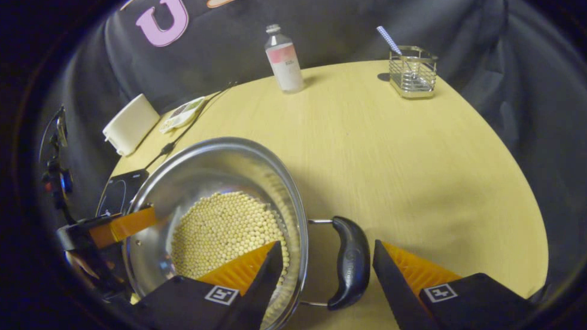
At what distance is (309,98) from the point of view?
15.56 inches

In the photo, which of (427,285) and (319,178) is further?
(319,178)

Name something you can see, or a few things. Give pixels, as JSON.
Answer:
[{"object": "silver wire rack", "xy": [413, 72]}]

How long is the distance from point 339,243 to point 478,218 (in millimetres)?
172

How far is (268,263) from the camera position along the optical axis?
0.373ft

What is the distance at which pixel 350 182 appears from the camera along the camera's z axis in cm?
23.1

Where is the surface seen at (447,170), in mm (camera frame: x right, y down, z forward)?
(200, 7, 194)

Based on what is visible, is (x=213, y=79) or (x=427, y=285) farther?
(x=213, y=79)

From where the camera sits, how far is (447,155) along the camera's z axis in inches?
8.14

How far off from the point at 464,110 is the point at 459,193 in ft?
0.73

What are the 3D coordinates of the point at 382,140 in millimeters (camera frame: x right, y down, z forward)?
(130, -43, 262)

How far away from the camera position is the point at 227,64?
1.798 ft

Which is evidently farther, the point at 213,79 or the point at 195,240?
the point at 213,79

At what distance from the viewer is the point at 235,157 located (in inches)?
9.03

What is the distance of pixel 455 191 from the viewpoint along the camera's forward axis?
0.17 metres

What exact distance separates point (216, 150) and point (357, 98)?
0.930ft

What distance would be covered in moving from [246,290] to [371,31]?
2.145 ft

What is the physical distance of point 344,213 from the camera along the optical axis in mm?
207
